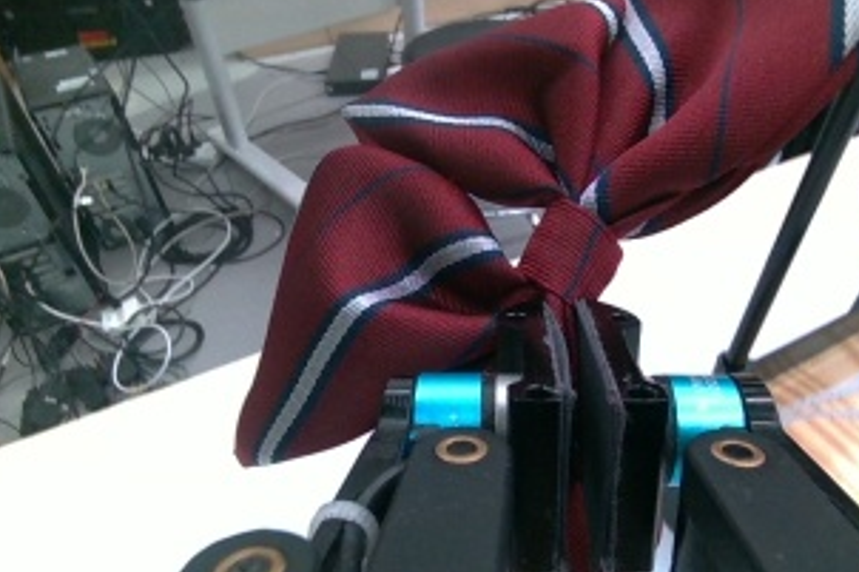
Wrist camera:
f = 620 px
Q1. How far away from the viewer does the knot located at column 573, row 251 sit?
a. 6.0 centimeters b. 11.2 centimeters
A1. b.

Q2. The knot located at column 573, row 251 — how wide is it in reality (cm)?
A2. 1.7 centimeters.

